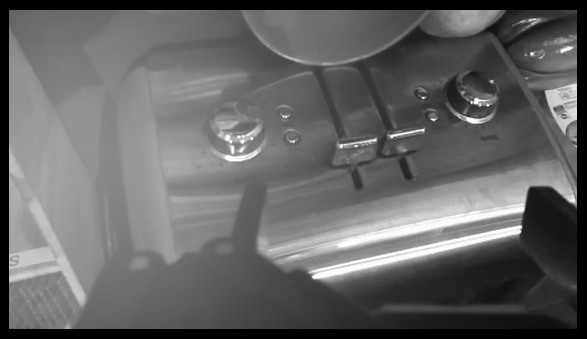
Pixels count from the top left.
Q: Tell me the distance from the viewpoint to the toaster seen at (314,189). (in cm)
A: 27.8 centimeters.
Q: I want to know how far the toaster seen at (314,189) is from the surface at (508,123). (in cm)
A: 14.7 centimeters.
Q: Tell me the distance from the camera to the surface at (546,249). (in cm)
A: 14.5 centimeters.
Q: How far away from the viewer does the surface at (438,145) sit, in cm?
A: 30.5 centimeters.
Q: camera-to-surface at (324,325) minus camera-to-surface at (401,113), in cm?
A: -22.9 centimeters.
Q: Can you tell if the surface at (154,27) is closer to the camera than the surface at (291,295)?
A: No.
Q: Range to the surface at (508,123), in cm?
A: 32.0 centimeters.
